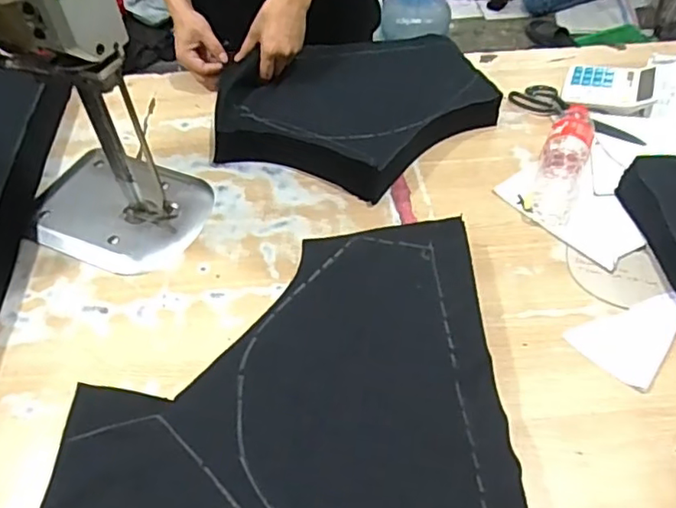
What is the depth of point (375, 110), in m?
0.913
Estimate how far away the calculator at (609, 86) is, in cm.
99.8
